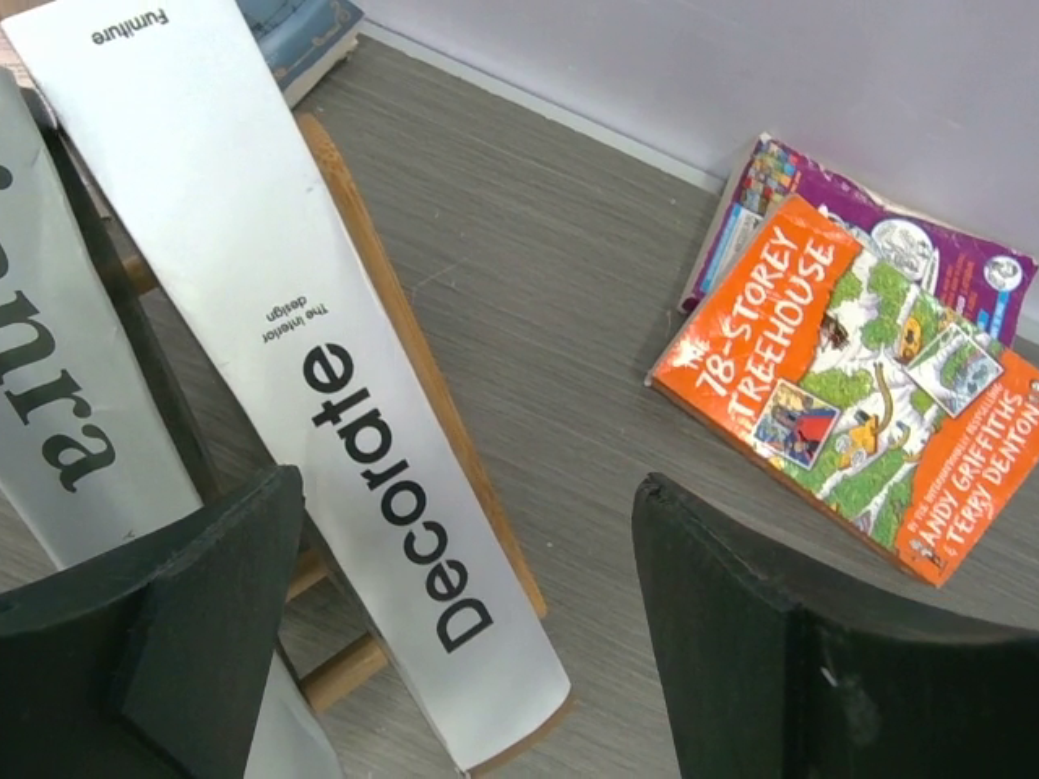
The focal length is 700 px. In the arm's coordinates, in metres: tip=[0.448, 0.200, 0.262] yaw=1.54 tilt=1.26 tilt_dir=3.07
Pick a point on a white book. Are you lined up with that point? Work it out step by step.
White book: pixel (185, 137)
Going straight down, the gripper lands at: (450, 513)
Error right in the picture ≈ -0.059 m
Error up in the picture ≈ 0.064 m
Picture right, in the arm's axes = (cos(yaw), sin(yaw)) = (cos(1.54), sin(1.54)) = (0.031, 1.000)
Picture up, in the arm's axes = (-sin(yaw), cos(yaw)) = (-1.000, 0.031)
Move = error right × picture right + error up × picture up = -0.059 × (0.031, 1.000) + 0.064 × (-1.000, 0.031) = (-0.066, -0.057) m
Goal = tip + move = (0.448, 0.200) + (-0.066, -0.057) = (0.382, 0.143) m
Length of the move = √((-0.066)² + (-0.057)²) = 0.087 m
Lined up (within 0.02 m)? 0.087 ≥ 0.02, so no
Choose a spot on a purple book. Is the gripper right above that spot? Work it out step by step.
Purple book: pixel (965, 268)
Going straight down, the gripper lands at: (450, 513)
Error right in the picture ≈ 0.343 m
Error up in the picture ≈ 0.203 m
Picture right, in the arm's axes = (cos(yaw), sin(yaw)) = (cos(1.54), sin(1.54)) = (0.031, 1.000)
Picture up, in the arm's axes = (-sin(yaw), cos(yaw)) = (-1.000, 0.031)
Move = error right × picture right + error up × picture up = 0.343 × (0.031, 1.000) + 0.203 × (-1.000, 0.031) = (-0.192, 0.349) m
Goal = tip + move = (0.448, 0.200) + (-0.192, 0.349) = (0.256, 0.549) m
Length of the move = √((-0.192)² + 0.349²) = 0.398 m
Lined up (within 0.02 m)? 0.398 ≥ 0.02, so no
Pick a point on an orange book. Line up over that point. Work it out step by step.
Orange book: pixel (898, 417)
Going straight down, the gripper lands at: (450, 513)
Error right in the picture ≈ 0.264 m
Error up in the picture ≈ 0.095 m
Picture right, in the arm's axes = (cos(yaw), sin(yaw)) = (cos(1.54), sin(1.54)) = (0.031, 1.000)
Picture up, in the arm's axes = (-sin(yaw), cos(yaw)) = (-1.000, 0.031)
Move = error right × picture right + error up × picture up = 0.264 × (0.031, 1.000) + 0.095 × (-1.000, 0.031) = (-0.087, 0.267) m
Goal = tip + move = (0.448, 0.200) + (-0.087, 0.267) = (0.361, 0.467) m
Length of the move = √((-0.087)² + 0.267²) = 0.281 m
Lined up before the move (within 0.02 m)? 0.281 ≥ 0.02, so no
